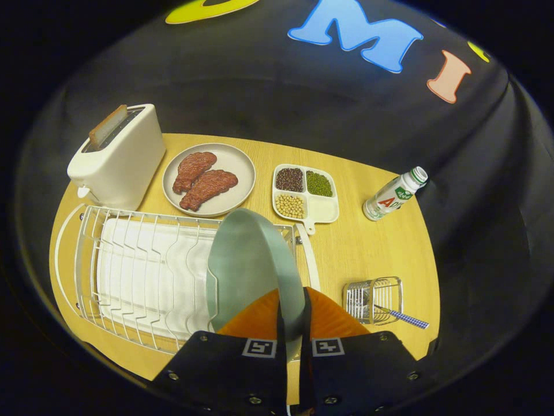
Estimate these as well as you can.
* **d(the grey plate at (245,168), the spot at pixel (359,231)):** 316 millimeters
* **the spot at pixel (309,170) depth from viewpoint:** 465 millimeters
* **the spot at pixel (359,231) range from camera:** 416 millimeters
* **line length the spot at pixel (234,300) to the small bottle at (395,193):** 377 millimeters
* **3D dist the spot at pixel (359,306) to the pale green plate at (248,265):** 219 millimeters
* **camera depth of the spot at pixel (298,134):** 571 millimeters
